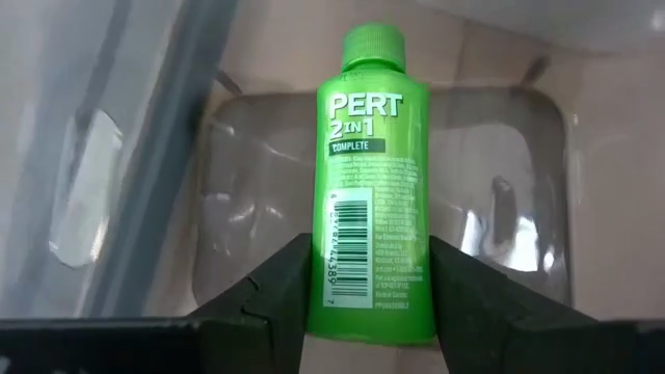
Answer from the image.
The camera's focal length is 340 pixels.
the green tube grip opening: 0.031 meters.
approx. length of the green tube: 0.092 meters.
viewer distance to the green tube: 0.082 meters.
